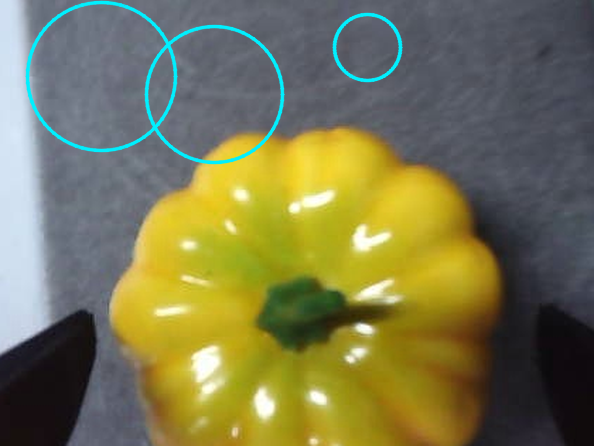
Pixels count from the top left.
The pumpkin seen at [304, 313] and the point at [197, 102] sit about 3.4 inches from each other.
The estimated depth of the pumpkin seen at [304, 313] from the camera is 4.3 inches.
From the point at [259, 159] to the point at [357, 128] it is 2.1 inches.
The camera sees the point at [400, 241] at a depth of 4.7 inches.
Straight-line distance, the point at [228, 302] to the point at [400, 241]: 1.3 inches.
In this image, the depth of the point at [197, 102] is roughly 6.9 inches.
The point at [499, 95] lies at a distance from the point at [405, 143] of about 1.1 inches.
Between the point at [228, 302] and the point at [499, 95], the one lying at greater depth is the point at [499, 95].
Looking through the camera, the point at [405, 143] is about 6.8 inches away.
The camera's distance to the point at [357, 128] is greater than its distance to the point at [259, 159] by 1.9 inches.
